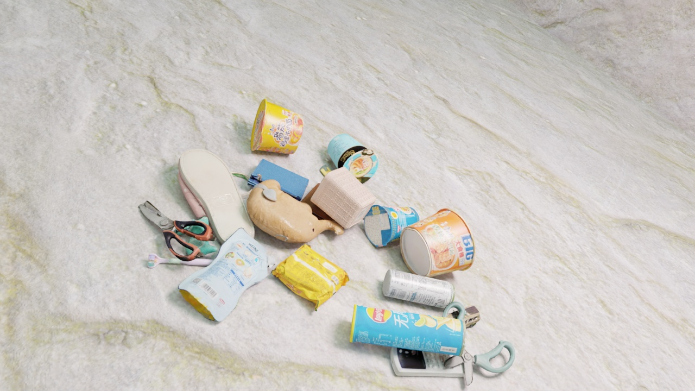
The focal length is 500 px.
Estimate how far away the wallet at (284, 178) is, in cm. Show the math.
Edges: (253, 171), (304, 191)
Real size across the view ≈ 13.5 cm
Apparent size = √((304 − 253)² + (191 − 171)²) = 55 px
Depth = focal length × real size / apparent size = 500 × 13.5 / 55 = 122.7 cm
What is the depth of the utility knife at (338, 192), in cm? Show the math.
Edges: (322, 179), (364, 216)
Real size across the view ≈ 14.5 cm
Apparent size = √((364 − 322)² + (216 − 179)²) = 56 px
Depth = focal length × real size / apparent size = 500 × 14.5 / 56 = 129.5 cm
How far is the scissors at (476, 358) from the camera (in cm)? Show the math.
Edges: (443, 310), (511, 365)
Real size across the view ≈ 17.5 cm
Apparent size = √((511 − 443)² + (365 − 310)²) = 87 px
Depth = focal length × real size / apparent size = 500 × 17.5 / 87 = 100.6 cm
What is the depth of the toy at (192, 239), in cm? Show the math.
Edges: (192, 220), (204, 255)
Real size across the view ≈ 7.7 cm
Apparent size = √((204 − 192)² + (255 − 220)²) = 37 px
Depth = focal length × real size / apparent size = 500 × 7.7 / 37 = 104.1 cm
